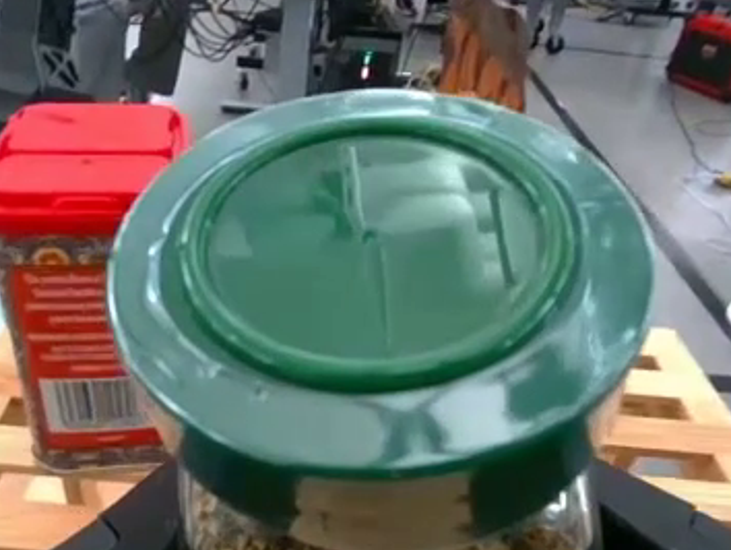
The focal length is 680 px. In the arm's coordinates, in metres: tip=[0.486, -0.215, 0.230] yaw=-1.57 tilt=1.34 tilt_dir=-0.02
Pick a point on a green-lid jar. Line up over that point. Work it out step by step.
Green-lid jar: pixel (378, 238)
Going straight down, the gripper lands at: (375, 467)
Offset right in the image ≈ -0.009 m
Offset up in the image ≈ -0.019 m (measured parallel to the ground, though from here the point appears above the landing spot)
Image right, in the arm's axes = (cos(yaw), sin(yaw)) = (cos(-1.57), sin(-1.57)) = (0.001, -1.000)
Image up, in the arm's axes = (-sin(yaw), cos(yaw)) = (1.000, 0.001)
Move = offset right · image right + offset up · image up = -0.009 · (0.001, -1.000) + (-0.019) · (1.000, 0.001) = (-0.019, 0.009) m
Goal = tip + move = (0.486, -0.215) + (-0.019, 0.009) = (0.467, -0.206) m
Length of the move = √((-0.019)² + 0.009²) = 0.021 m
Lined up already (within 0.02 m)? 0.021 ≥ 0.02, so no
